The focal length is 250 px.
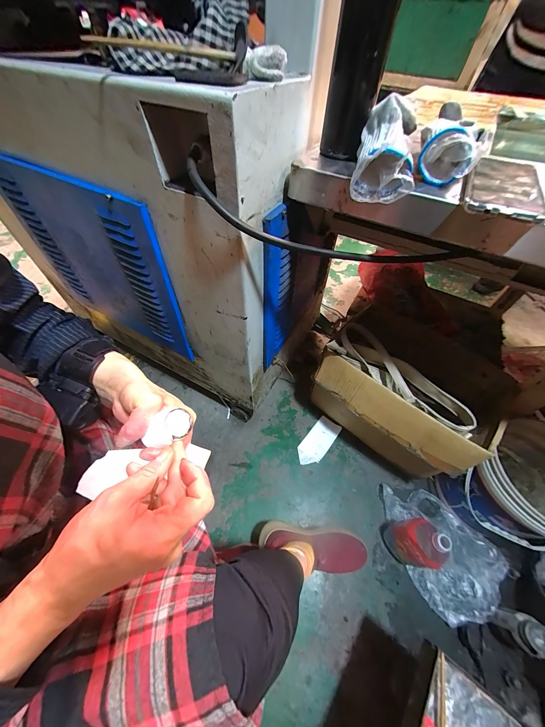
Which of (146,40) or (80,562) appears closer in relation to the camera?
(80,562)

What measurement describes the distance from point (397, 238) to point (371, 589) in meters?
0.849

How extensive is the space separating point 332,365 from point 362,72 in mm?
507

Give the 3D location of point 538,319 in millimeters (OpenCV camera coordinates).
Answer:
(1422, -236, 1326)

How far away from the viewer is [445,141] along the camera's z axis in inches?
10.41

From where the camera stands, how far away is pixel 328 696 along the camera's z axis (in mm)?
539

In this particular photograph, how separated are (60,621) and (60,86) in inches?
21.50

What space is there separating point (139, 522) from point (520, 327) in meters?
1.781

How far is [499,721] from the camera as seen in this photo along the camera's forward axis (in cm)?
36.2

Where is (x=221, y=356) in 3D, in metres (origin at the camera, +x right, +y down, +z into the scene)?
(-0.125, -0.017, 0.614)

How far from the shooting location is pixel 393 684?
0.547m

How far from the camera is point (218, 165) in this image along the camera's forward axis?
28.4cm

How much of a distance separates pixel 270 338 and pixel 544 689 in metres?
0.973

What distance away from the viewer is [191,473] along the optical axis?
0.627ft

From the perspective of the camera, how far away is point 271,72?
0.924 feet

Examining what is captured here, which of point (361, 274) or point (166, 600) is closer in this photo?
point (166, 600)

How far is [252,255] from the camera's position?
379 millimetres

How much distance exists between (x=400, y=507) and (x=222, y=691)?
732 mm

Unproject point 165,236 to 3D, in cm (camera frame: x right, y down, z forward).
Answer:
(-17.8, -21.2, 41.4)

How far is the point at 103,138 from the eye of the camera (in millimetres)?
336

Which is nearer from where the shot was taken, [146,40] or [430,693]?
[146,40]

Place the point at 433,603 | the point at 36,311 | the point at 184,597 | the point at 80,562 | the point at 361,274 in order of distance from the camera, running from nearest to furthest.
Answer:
the point at 80,562 → the point at 184,597 → the point at 36,311 → the point at 433,603 → the point at 361,274

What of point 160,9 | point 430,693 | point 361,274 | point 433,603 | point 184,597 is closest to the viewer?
point 184,597
